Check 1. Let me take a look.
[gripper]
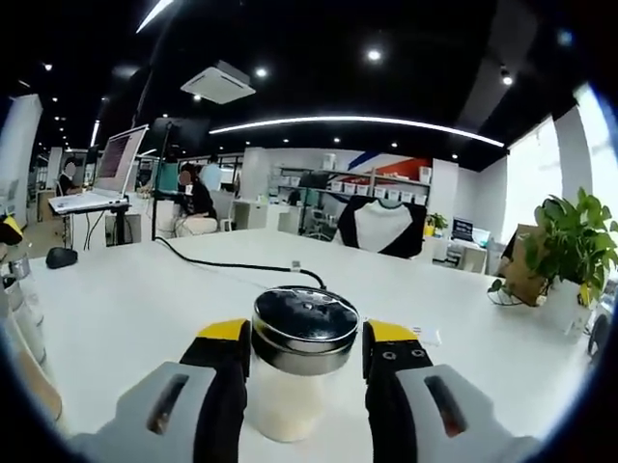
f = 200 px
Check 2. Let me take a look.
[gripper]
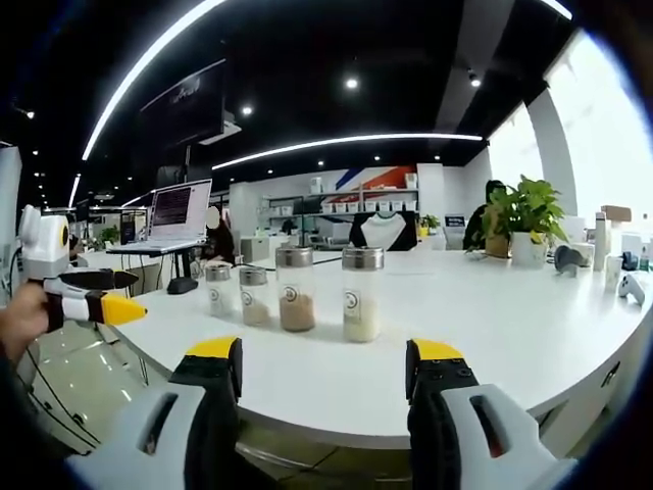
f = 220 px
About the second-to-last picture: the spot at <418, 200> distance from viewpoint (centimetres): 416.9
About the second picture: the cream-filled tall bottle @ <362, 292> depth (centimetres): 25.7
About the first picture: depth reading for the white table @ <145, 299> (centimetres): 23.3
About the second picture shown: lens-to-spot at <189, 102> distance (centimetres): 59.7
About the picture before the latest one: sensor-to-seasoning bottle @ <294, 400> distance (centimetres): 14.0
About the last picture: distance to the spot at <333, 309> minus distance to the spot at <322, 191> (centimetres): -517.4
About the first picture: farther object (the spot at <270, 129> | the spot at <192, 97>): spot at <270, 129>
